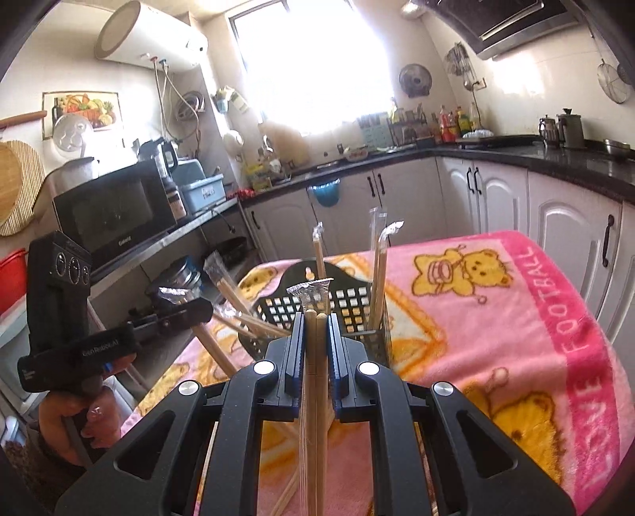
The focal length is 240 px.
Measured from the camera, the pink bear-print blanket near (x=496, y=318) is 0.29 metres away.
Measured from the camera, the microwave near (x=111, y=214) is 0.52 metres away.
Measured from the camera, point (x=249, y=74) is 1.65 metres away.
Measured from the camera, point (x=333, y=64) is 1.56 metres away.
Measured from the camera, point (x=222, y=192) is 1.39 metres away.
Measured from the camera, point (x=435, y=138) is 1.50 metres away.
